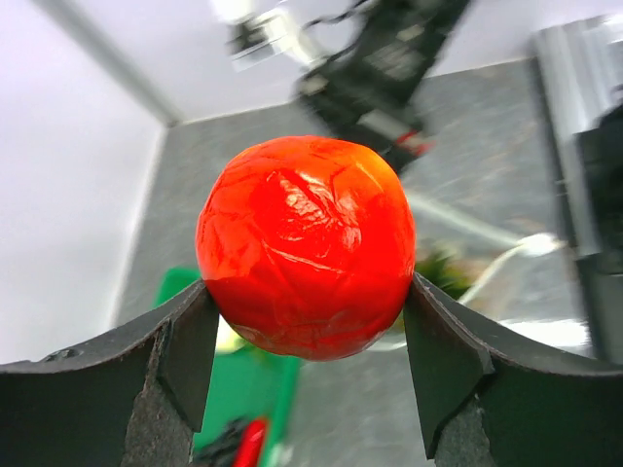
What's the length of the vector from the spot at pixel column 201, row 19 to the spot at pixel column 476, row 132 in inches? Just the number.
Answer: 19.0
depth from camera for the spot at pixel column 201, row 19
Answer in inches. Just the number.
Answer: 24.7
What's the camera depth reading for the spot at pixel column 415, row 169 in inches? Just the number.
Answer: 23.1
